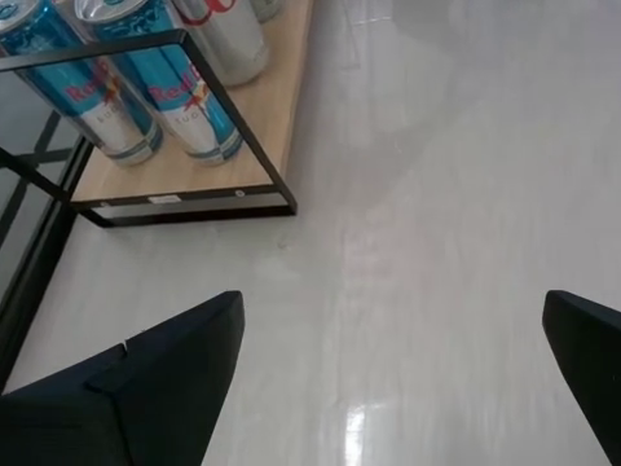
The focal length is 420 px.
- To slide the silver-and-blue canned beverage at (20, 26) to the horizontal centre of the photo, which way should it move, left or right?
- right
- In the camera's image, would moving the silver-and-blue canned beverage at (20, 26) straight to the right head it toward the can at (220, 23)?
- yes
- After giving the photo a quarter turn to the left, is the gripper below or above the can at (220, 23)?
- above
